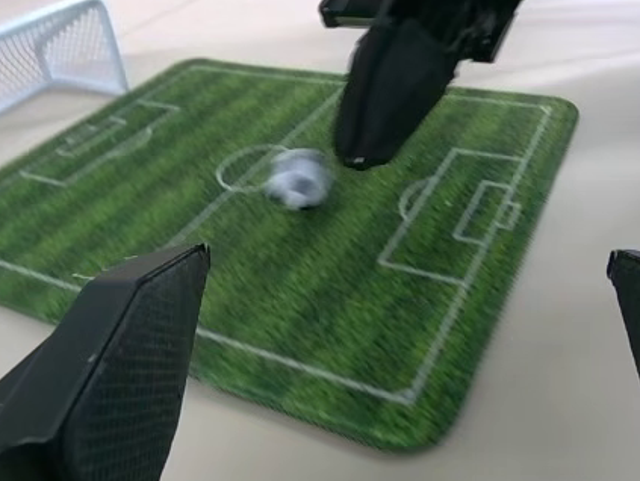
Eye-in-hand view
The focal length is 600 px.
Query: How far from the camera would you say the ball is? Measure in centimetres.
Result: Approx. 22.4 cm.
Query: depth from camera for point (203, 416)
Measure in centimetres.
Result: Approx. 16.1 cm.
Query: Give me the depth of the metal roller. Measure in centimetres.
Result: Not in frame.
Query: I'd like to know which is nearer the camera: point (451, 436) or point (430, 47).
Result: Point (451, 436).
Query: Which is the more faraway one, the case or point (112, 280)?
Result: Not in the image.
